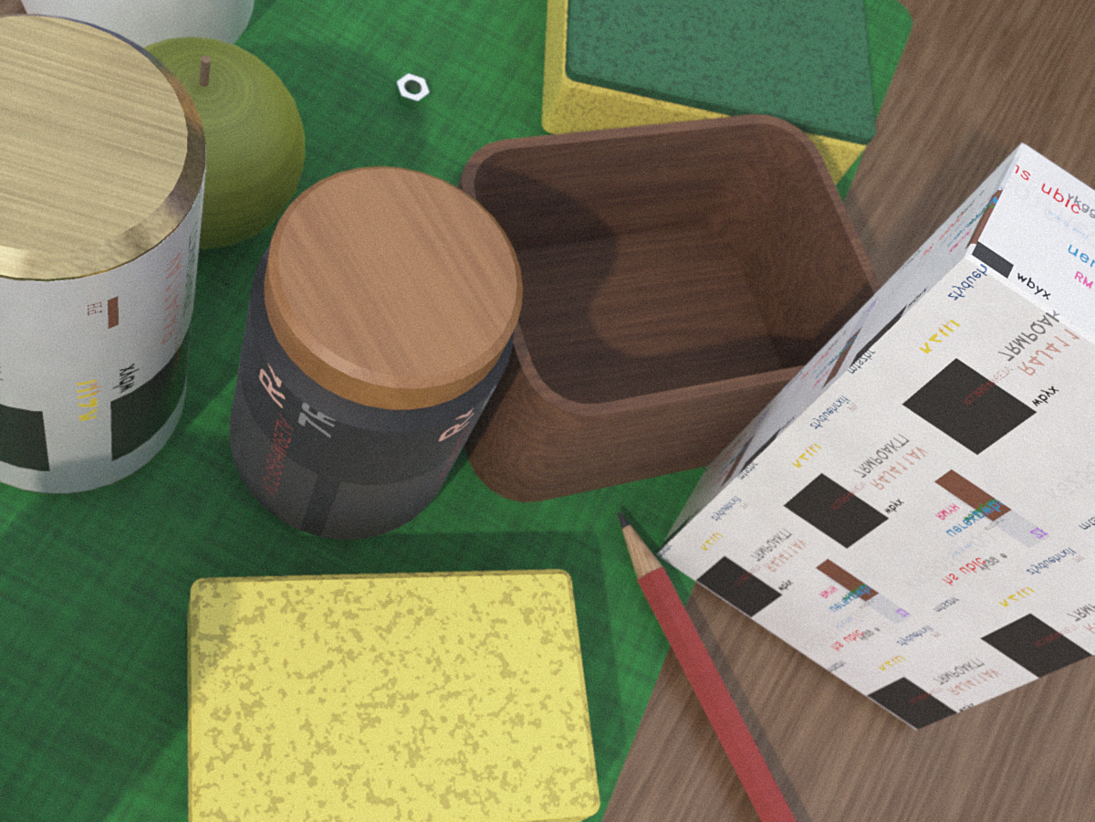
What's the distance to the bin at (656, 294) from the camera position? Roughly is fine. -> approximately 44 cm
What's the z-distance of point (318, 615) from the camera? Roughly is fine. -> approximately 34 cm
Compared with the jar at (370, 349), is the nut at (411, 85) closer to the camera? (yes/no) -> no
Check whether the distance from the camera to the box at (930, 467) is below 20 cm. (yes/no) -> no
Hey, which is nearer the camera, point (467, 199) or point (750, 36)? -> point (467, 199)
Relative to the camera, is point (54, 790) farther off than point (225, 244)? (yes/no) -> no
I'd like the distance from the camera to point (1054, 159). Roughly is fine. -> approximately 53 cm
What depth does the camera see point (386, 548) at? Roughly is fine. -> approximately 38 cm
